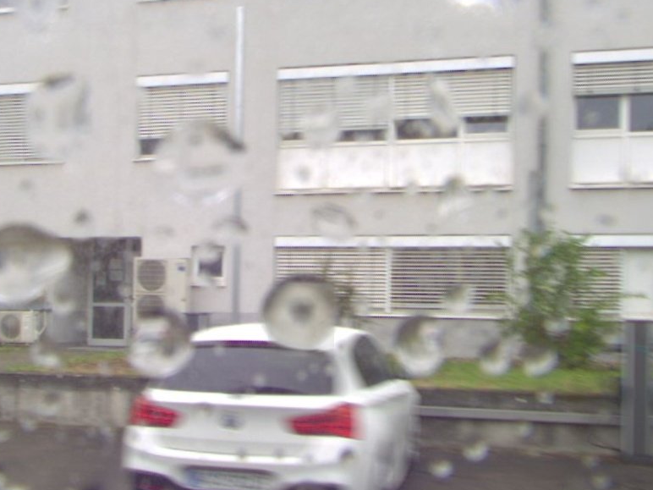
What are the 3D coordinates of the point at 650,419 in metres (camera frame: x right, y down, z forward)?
(3.35, 1.76, 8.98)

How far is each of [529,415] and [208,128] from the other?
356 inches

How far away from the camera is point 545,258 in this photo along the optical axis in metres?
13.1

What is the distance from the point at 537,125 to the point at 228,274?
612 cm

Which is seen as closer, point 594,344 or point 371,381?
point 371,381

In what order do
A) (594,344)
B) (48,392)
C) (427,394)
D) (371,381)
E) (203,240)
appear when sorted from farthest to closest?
(203,240) → (594,344) → (48,392) → (427,394) → (371,381)

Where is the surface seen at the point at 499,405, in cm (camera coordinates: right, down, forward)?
(195, 177, 965)

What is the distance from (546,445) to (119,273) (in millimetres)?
11118

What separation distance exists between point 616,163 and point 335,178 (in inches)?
192

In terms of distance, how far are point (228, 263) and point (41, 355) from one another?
3.98m

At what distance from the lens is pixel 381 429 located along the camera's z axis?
556 cm

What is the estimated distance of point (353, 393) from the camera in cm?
546

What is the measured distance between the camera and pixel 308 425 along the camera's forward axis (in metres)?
5.15

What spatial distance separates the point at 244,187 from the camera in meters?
15.9

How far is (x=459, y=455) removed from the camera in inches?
364

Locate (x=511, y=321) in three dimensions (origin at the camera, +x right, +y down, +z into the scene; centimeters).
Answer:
(289, 117, 1350)

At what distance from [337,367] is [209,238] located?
35.8 ft

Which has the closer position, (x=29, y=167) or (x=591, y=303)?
(x=591, y=303)

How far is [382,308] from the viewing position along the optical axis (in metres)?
15.5

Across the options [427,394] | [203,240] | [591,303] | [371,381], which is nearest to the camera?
[371,381]

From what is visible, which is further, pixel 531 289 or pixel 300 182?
pixel 300 182

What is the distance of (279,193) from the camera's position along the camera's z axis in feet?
52.4

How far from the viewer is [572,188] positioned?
15.1m
